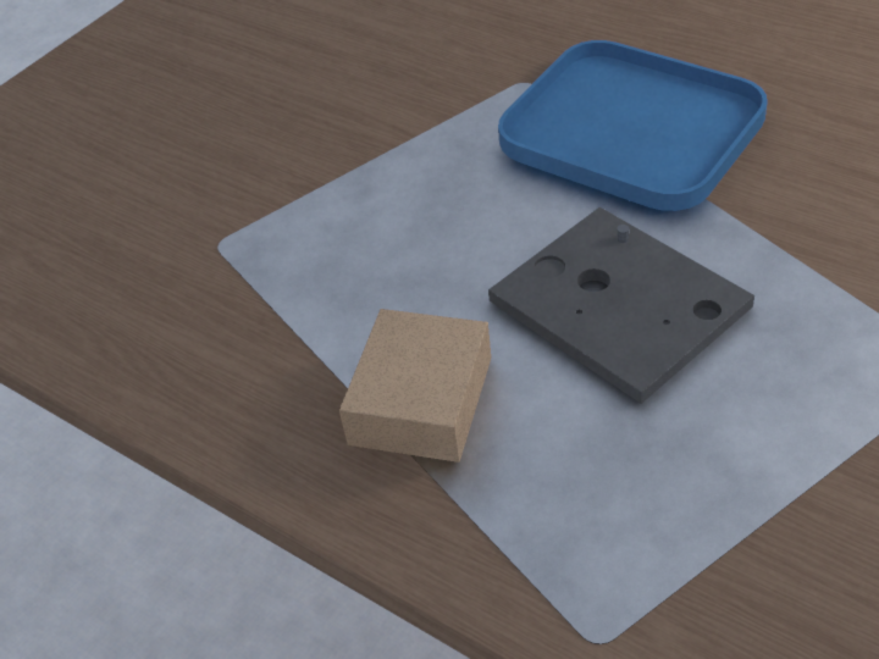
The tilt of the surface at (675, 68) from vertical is 3 deg.
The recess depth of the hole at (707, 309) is 1 cm.
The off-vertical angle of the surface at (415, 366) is 90 deg.
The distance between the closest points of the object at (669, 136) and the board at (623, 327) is 3 cm.
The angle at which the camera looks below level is 46 deg.
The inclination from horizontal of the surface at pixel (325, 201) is 0 deg.
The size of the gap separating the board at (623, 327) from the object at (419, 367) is 5 cm.
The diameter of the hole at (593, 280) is 3 cm.
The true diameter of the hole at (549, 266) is 3 cm.
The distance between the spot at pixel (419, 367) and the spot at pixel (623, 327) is 18 cm.
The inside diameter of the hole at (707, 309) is 2 cm.
